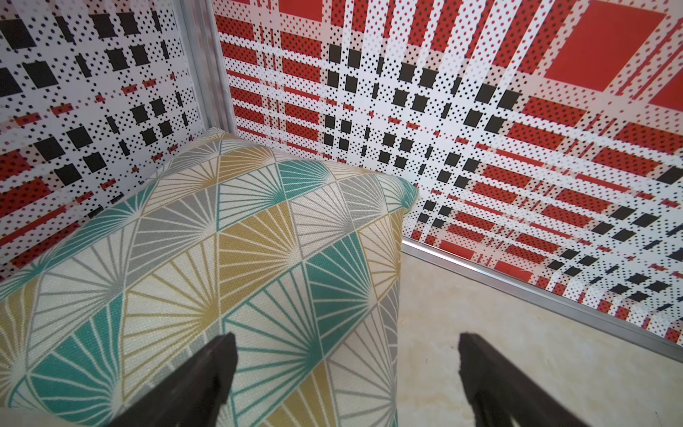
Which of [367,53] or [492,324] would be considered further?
[492,324]

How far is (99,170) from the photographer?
331 millimetres

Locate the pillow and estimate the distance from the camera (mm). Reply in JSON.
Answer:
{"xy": [221, 258], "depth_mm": 204}

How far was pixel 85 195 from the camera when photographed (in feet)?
1.06

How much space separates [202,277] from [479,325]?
40.1cm

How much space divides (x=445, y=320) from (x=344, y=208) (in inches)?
9.90

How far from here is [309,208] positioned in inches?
10.39

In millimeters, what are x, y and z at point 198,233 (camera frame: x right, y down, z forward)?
(-133, 20, 218)

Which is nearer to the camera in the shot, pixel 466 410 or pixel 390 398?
pixel 390 398

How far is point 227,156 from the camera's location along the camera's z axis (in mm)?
325

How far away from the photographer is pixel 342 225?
10.43 inches

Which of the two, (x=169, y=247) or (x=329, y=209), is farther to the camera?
(x=329, y=209)

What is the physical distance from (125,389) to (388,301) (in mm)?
213

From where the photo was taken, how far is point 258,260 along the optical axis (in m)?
0.21

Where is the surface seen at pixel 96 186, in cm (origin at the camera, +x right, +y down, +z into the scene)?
(-34.7, -3.2, 33.4)

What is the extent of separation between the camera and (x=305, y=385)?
16.9cm

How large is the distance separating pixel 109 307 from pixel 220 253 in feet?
0.27

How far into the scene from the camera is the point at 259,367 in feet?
0.56
